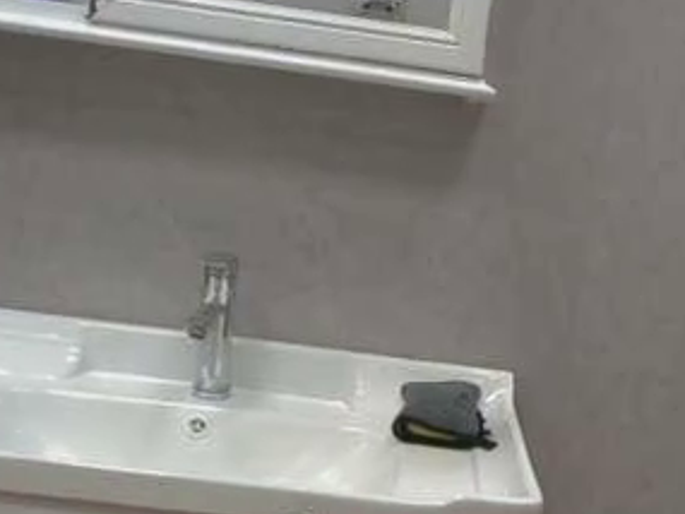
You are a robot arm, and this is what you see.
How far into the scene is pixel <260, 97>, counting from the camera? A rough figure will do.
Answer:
1.3 m
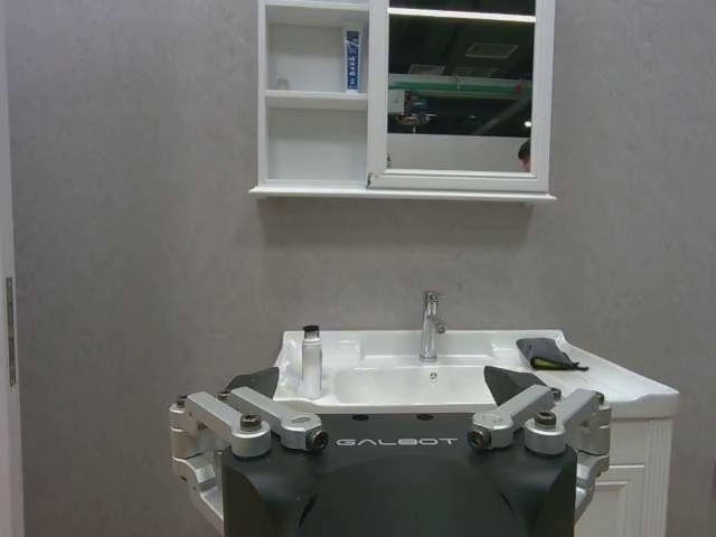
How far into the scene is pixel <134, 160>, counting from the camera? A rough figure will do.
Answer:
1.2 m
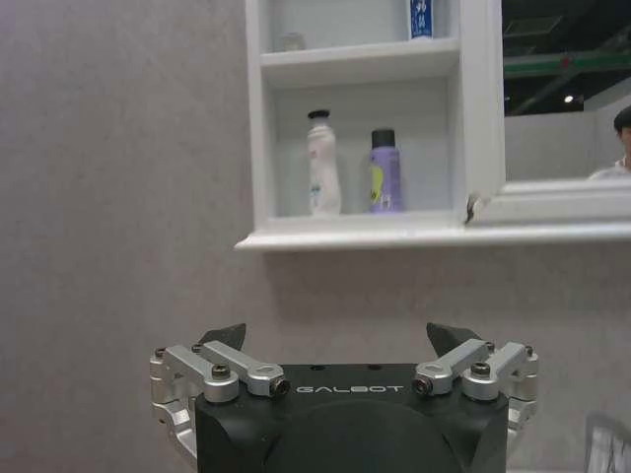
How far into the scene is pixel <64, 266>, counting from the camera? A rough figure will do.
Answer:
0.7 m
